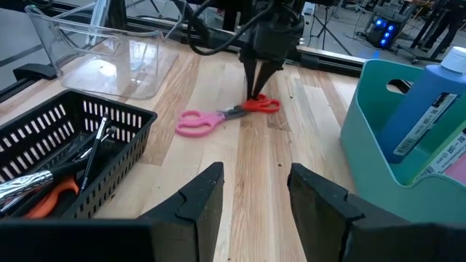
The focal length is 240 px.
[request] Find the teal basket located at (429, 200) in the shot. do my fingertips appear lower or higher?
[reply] Higher.
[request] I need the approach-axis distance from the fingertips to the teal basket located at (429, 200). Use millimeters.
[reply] Approximately 51 millimeters.
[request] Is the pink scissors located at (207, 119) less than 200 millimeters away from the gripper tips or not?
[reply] No.
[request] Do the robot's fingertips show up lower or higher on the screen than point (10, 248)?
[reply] Higher.
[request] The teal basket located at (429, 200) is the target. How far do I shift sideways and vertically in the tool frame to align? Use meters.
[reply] Right: 0.14 meters; down: 0.05 meters.
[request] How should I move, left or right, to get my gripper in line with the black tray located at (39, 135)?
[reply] Left.
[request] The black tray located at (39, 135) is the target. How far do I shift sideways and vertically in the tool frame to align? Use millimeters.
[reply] Left: 210 millimeters; down: 32 millimeters.
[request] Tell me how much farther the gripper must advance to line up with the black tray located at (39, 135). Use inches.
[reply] Approximately 5 inches.
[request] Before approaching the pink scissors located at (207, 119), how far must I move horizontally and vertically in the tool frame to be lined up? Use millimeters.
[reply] Left: 50 millimeters; down: 52 millimeters.
